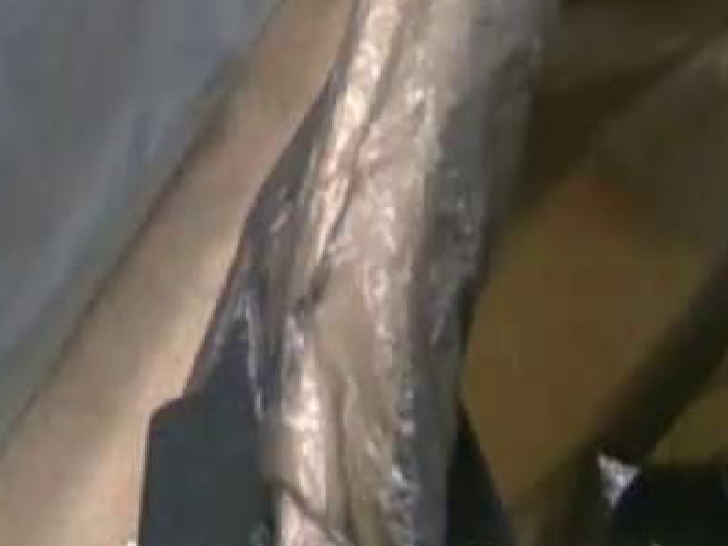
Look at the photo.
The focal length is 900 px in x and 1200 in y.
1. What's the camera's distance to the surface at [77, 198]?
around 554 millimetres
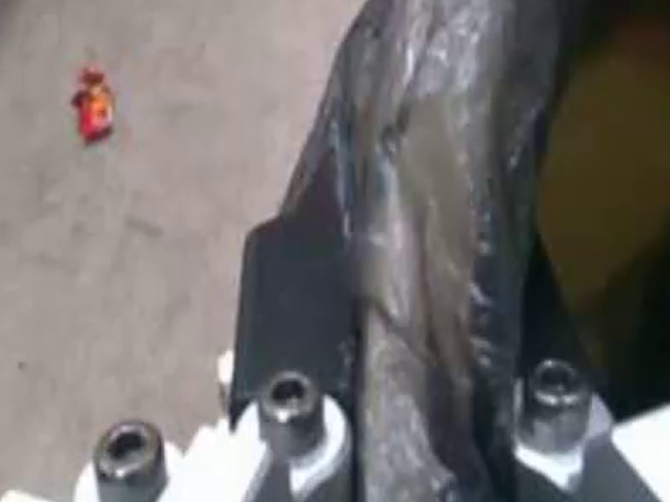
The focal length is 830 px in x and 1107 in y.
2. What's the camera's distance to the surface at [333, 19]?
around 945 millimetres
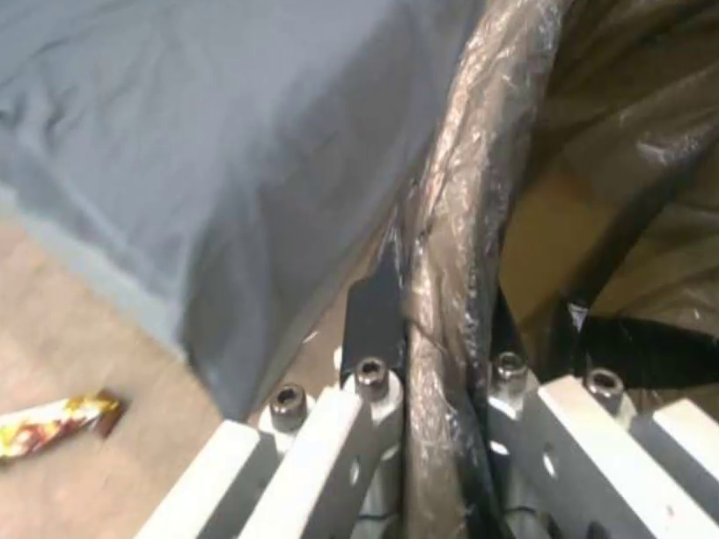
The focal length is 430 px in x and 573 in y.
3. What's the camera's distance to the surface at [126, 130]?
around 459 millimetres
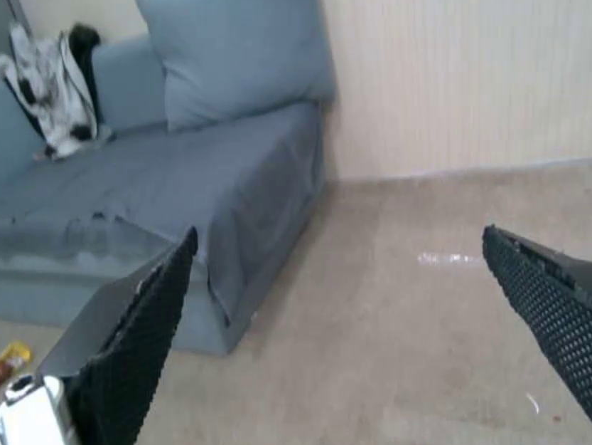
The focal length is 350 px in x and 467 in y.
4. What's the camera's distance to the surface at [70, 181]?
around 1199 millimetres
